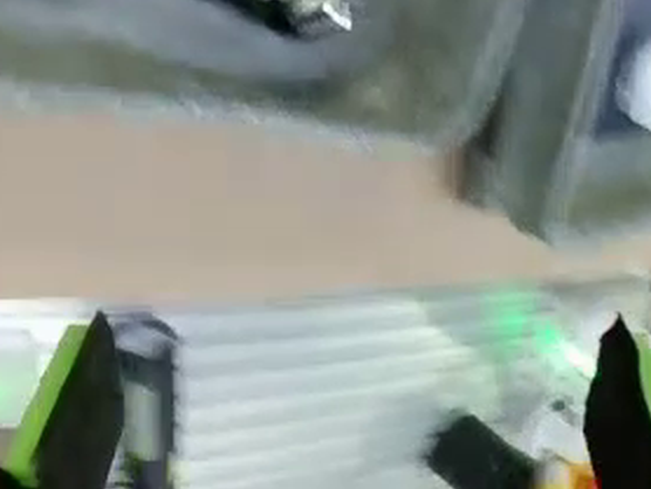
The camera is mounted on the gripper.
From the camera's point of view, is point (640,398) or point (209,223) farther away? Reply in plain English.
Between point (209,223) and point (640,398), the more distant from the lens is point (209,223).
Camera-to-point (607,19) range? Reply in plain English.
The photo places point (607,19) at a depth of 41.3 centimetres.
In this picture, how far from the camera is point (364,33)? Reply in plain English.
Point (364,33) appears at a camera distance of 40.2 centimetres.
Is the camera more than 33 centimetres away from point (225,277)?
yep
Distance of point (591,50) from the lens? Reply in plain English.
Looking through the camera, point (591,50) is about 42.4 centimetres away.
